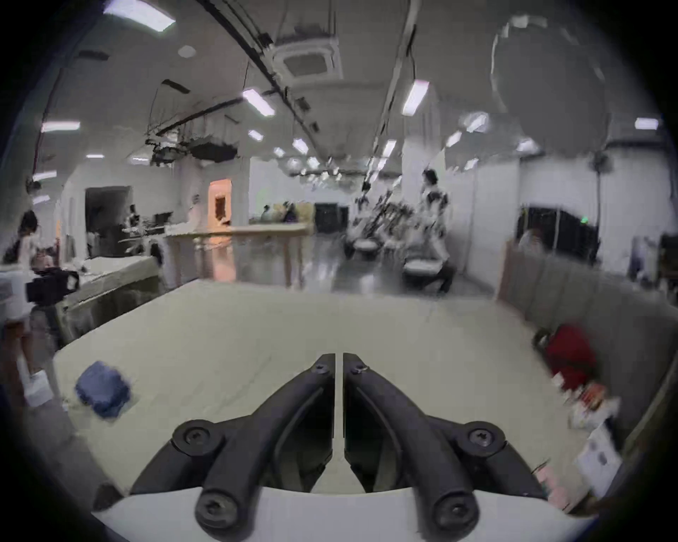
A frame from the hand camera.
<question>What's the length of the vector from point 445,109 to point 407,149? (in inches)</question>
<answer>100 inches</answer>
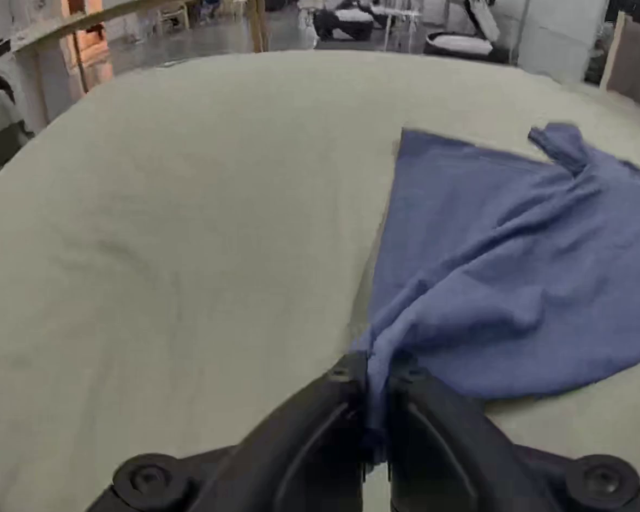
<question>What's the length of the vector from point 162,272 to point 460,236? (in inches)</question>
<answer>10 inches</answer>
